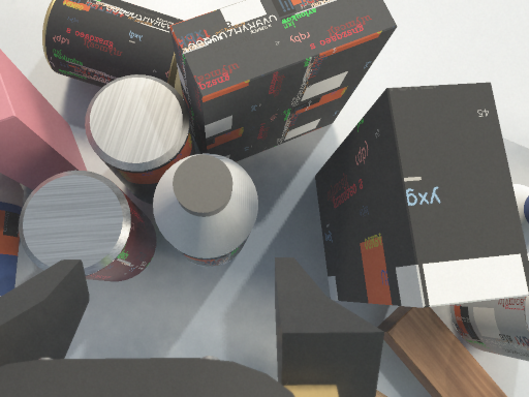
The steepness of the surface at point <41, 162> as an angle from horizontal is 90°.
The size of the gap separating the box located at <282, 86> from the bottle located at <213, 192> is 2.0 cm.
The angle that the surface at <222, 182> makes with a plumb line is 90°.
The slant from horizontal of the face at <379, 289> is 90°.
